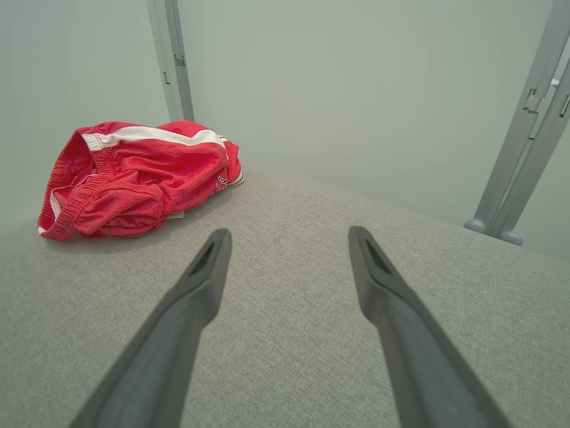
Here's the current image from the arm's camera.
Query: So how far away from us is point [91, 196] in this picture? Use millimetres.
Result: Approx. 306 mm.
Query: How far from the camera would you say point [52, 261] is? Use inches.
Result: Approx. 12.2 in.
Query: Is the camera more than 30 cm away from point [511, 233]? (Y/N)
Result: Y.
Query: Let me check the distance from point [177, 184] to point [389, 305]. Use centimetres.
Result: Approx. 32.2 cm.
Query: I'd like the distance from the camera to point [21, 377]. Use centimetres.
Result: Approx. 21.2 cm.
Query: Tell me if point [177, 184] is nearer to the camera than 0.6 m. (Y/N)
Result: Y.
